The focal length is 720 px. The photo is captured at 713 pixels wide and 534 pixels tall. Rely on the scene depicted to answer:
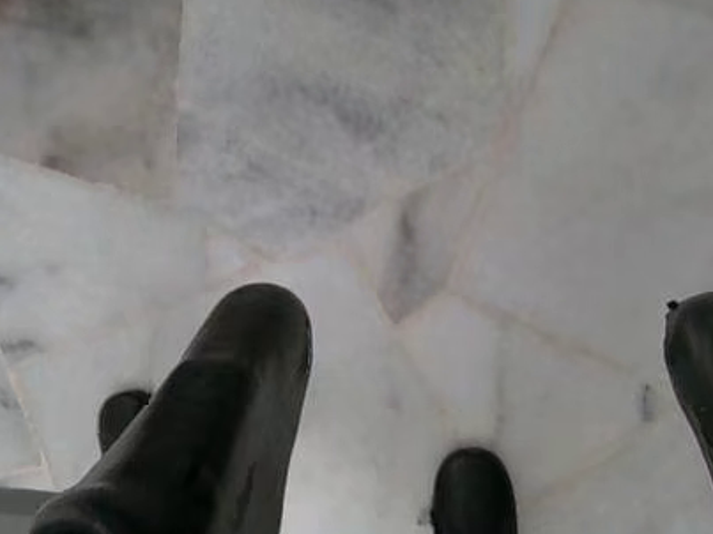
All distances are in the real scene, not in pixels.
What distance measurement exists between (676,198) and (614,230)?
6.1 cm

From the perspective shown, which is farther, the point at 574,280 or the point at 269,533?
the point at 574,280

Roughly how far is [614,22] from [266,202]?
363 millimetres

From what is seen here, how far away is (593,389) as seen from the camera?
628mm

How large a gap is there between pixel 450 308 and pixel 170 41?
1.260ft

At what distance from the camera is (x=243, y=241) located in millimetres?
693

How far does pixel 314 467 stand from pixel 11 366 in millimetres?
329

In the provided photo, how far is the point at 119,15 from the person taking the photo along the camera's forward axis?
2.380 ft

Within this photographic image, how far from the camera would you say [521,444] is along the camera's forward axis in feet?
2.094

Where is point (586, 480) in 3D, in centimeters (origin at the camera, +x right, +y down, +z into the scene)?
(20.3, 18.8, 62.6)

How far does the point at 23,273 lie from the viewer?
735 mm

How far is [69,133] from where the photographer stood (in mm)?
731

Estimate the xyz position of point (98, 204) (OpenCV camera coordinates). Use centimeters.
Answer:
(-26.0, -6.3, 72.3)

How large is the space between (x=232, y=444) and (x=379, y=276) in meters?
0.603

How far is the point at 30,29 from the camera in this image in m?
0.744

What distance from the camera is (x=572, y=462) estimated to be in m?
0.629

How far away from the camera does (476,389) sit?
648 millimetres

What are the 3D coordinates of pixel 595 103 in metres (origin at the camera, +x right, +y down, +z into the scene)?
(0.216, -0.148, 0.636)

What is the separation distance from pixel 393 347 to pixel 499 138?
21.6 centimetres

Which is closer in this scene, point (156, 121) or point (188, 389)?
point (188, 389)
